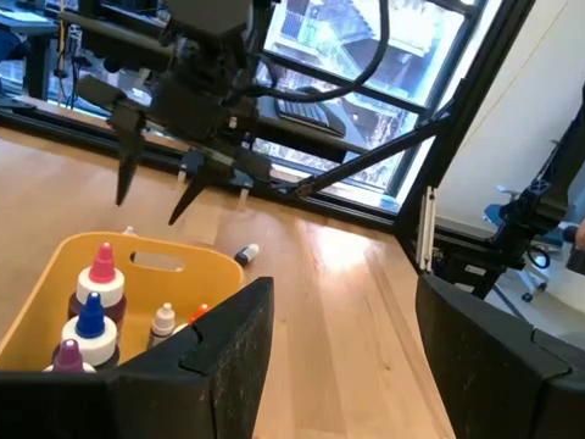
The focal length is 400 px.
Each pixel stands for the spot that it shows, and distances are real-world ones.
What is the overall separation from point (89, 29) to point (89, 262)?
76.8cm

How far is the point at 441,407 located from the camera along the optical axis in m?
0.380

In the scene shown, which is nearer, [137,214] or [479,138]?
[137,214]

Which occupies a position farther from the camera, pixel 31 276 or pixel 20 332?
pixel 31 276

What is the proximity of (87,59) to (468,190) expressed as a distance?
2.777 metres

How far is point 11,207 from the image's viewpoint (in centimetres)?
43.6

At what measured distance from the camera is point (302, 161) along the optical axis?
1049mm

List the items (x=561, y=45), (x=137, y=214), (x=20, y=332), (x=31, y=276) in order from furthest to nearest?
1. (x=561, y=45)
2. (x=137, y=214)
3. (x=31, y=276)
4. (x=20, y=332)

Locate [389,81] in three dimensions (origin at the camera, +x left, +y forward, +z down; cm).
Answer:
(-79.8, 323.7, -113.7)

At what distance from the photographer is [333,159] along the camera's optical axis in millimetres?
1018

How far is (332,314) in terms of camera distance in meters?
0.459

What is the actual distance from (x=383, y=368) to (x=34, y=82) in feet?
6.610

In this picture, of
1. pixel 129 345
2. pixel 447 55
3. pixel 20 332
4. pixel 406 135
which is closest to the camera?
pixel 20 332

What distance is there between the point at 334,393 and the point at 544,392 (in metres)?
0.328

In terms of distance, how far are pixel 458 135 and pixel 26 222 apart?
629 mm

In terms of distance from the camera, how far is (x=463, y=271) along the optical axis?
77.4 centimetres

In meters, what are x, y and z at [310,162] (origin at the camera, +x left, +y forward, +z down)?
(-0.047, 1.050, -0.150)

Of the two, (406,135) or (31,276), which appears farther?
(406,135)

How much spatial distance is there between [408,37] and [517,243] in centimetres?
279.4

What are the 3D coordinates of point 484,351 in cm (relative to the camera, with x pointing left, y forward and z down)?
(-3.5, 7.0, 2.4)

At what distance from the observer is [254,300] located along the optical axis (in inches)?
3.39

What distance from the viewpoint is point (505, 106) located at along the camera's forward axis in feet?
8.910

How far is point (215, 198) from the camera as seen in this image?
631 millimetres
